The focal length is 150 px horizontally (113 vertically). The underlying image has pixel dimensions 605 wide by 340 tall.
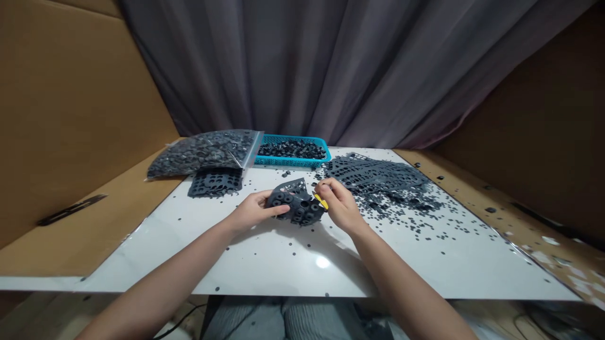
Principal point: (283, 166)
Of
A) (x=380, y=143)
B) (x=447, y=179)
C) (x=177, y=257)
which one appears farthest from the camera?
(x=380, y=143)

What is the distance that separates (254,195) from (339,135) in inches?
20.57

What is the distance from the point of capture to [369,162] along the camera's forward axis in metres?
0.56

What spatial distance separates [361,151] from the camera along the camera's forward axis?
0.65 m

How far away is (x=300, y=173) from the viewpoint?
48.7 centimetres

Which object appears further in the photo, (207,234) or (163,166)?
(163,166)

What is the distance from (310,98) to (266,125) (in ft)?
0.72

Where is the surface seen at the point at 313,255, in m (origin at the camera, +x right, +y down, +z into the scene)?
(0.056, 0.224, 0.279)

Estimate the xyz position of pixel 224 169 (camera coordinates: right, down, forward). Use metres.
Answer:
(-0.175, 0.009, 0.433)

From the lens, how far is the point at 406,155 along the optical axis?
2.089ft

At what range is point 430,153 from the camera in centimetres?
66.2

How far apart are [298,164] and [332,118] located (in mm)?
271

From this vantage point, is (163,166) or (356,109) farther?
(356,109)

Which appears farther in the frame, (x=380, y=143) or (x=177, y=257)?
(x=380, y=143)

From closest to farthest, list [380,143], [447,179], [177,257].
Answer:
1. [177,257]
2. [447,179]
3. [380,143]

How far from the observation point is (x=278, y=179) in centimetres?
46.2

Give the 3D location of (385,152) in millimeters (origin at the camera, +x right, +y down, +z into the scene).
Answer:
(447, -84, 653)

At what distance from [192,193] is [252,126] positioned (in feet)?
1.31

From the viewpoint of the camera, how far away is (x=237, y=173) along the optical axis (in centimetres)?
44.1

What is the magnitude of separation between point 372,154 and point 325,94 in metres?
0.38

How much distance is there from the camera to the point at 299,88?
46.6 cm

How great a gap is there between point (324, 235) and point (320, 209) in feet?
0.38

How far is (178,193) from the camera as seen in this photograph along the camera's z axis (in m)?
0.39
